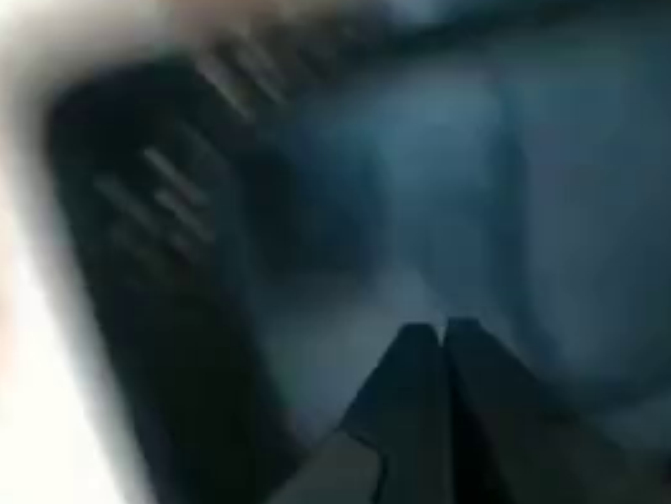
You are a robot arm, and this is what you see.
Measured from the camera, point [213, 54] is 19.0 cm away.
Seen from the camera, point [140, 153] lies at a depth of 19.3 cm.
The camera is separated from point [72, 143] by 19.1 cm.
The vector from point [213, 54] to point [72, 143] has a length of 3.9 cm.
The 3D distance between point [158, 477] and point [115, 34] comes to 11.2 cm.
